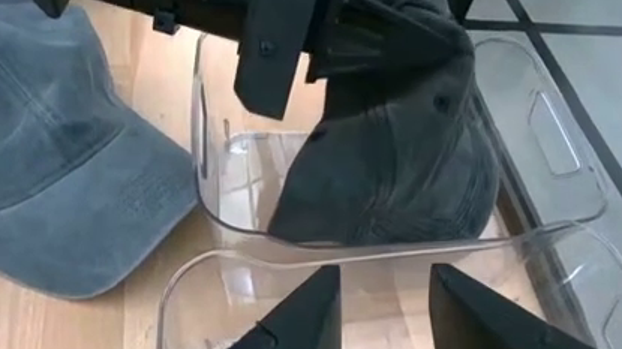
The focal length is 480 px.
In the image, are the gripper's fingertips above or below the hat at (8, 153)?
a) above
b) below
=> b
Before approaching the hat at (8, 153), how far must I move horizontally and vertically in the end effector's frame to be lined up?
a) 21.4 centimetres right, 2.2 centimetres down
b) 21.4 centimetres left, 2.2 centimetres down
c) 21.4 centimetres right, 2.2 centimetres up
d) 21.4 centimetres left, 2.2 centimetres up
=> b
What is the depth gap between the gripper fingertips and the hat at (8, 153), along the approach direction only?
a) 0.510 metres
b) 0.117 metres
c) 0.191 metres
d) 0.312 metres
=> c
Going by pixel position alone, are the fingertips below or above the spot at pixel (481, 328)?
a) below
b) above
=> b
